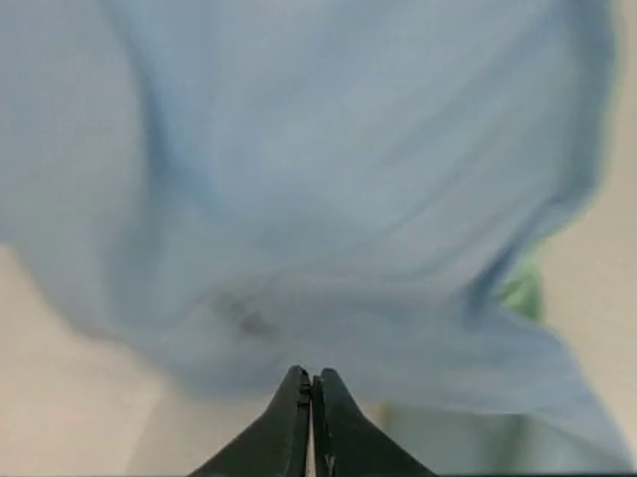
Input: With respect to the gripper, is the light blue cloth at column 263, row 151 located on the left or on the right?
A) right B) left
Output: B
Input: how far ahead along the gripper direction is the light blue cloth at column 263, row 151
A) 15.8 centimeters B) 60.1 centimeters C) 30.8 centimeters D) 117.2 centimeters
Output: A
